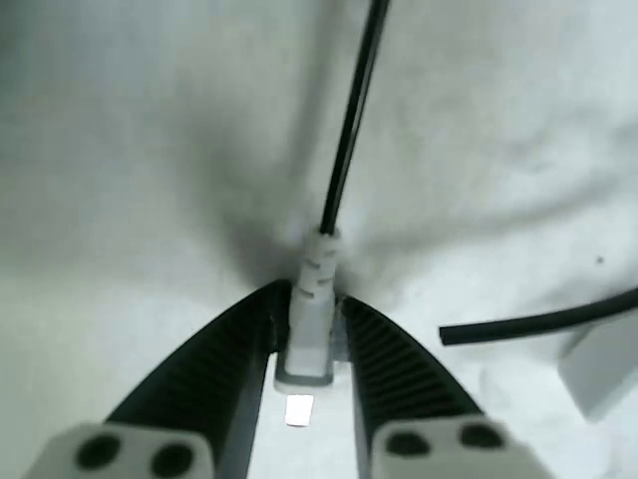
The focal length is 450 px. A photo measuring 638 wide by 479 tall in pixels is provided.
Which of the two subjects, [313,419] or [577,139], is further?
[313,419]

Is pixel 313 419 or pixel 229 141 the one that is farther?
pixel 313 419

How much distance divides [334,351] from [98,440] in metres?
0.065

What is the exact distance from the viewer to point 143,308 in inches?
5.30

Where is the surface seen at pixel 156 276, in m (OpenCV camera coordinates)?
(-0.046, 0.013, 0.131)

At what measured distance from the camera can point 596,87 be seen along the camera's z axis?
11.3 centimetres

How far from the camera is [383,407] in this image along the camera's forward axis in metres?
0.089

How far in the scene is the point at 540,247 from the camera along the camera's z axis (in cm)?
13.1

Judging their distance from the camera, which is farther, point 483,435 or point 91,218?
point 91,218

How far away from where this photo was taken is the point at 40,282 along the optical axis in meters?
0.131

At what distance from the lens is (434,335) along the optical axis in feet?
0.469

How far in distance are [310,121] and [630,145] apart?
0.085 metres

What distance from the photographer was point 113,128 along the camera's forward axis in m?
0.113

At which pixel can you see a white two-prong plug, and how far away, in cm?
(310, 309), 12.0 cm

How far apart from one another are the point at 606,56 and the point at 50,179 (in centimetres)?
14.3

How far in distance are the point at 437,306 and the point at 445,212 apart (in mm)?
31

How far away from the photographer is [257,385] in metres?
0.109

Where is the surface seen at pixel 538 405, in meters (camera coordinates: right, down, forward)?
(0.075, 0.057, 0.152)
